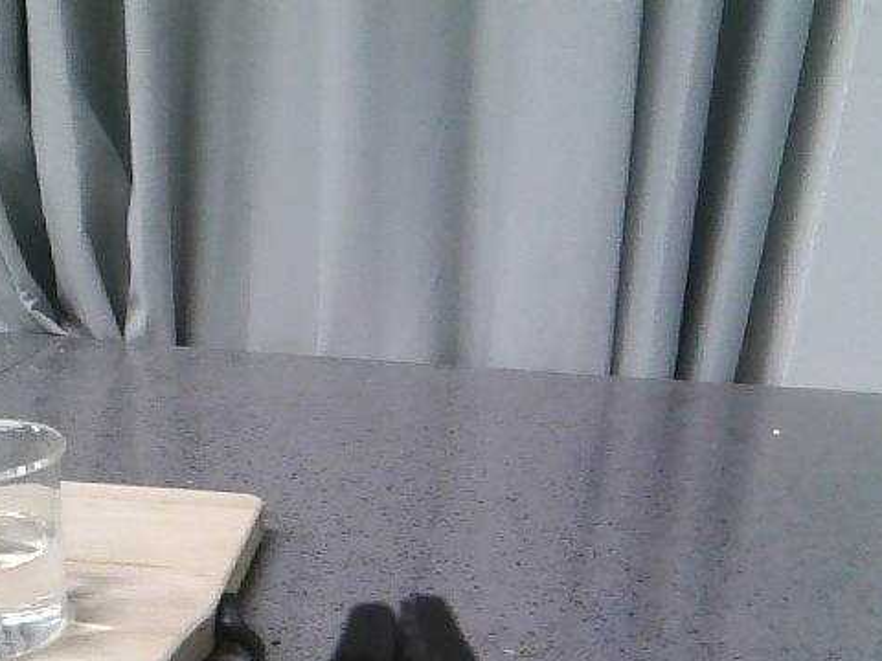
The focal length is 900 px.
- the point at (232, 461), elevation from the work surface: 0 mm
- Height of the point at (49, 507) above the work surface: 62 mm
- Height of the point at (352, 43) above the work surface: 228 mm
